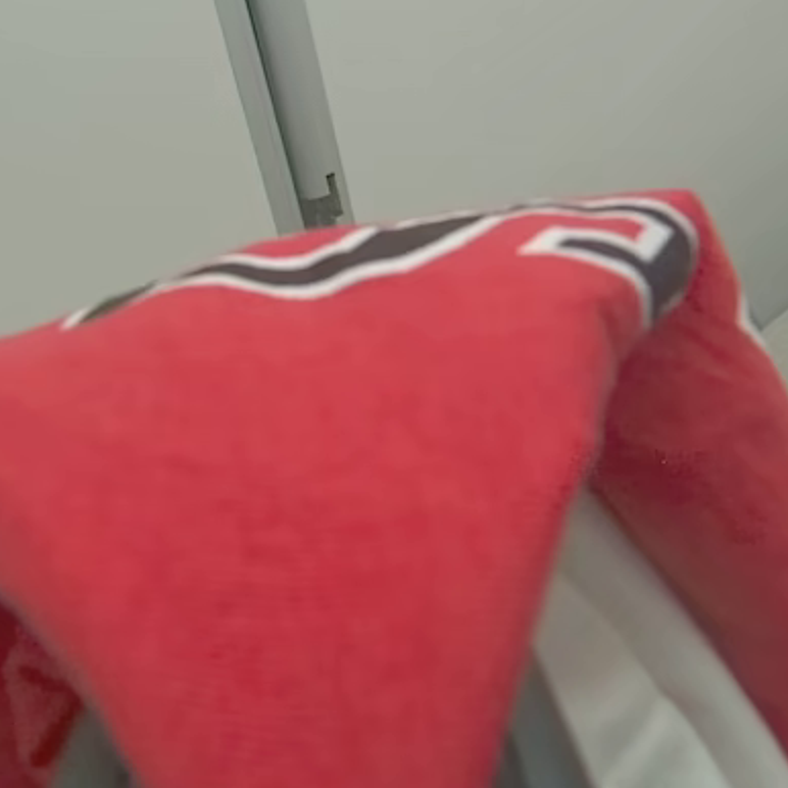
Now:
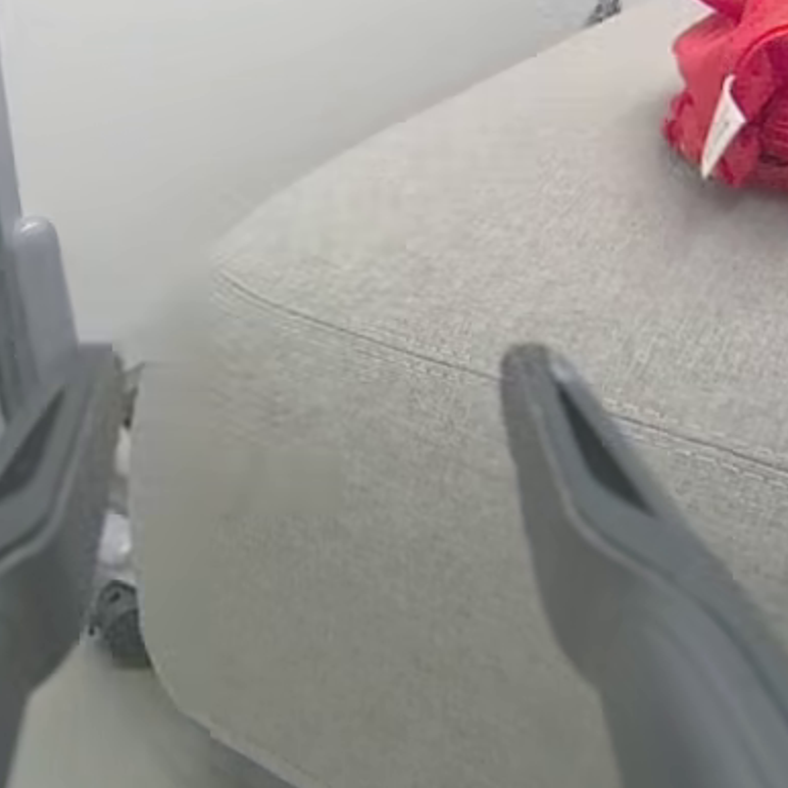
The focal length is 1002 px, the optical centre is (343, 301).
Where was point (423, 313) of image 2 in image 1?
hidden
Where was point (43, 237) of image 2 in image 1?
hidden
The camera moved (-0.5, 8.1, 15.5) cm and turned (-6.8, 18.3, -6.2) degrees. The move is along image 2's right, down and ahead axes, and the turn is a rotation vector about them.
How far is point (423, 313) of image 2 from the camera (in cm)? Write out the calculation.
Match in image 1: hidden, so can't triangulate
Depth ≈ 36.4 cm
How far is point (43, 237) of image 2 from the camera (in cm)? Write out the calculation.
Match in image 1: hidden, so can't triangulate
Depth ≈ 69.9 cm
